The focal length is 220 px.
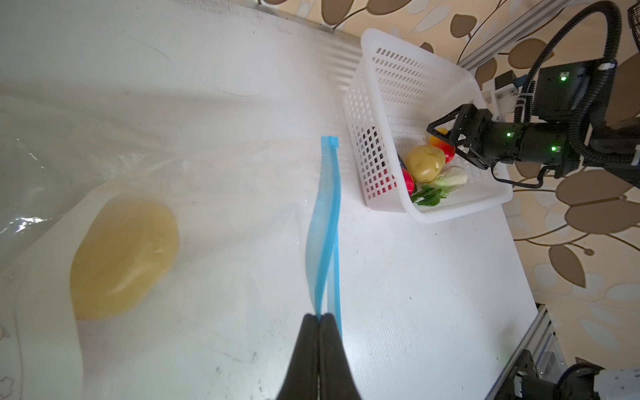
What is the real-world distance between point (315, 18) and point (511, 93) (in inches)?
14.92

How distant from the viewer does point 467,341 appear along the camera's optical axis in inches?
16.84

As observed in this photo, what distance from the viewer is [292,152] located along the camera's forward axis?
32.2 centimetres

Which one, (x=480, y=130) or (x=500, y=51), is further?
(x=500, y=51)

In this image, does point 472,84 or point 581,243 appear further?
point 581,243

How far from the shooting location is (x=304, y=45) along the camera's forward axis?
388 mm

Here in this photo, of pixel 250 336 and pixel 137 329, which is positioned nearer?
pixel 137 329

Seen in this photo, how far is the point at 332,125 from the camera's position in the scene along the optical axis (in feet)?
1.237

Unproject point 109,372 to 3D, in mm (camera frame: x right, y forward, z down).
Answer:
(-172, 181, 132)

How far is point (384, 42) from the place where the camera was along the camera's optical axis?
0.331 metres

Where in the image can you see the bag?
(52,145)

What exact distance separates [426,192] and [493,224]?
376 mm

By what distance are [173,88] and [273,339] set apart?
0.293 metres

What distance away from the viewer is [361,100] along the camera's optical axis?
1.111ft

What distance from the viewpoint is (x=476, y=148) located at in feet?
1.251

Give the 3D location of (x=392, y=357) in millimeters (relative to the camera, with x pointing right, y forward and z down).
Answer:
(108, 329, 219)

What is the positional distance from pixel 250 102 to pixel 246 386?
1.031 feet

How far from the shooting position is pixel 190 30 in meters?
0.287

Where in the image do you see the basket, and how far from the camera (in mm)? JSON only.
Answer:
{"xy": [450, 212], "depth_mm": 307}
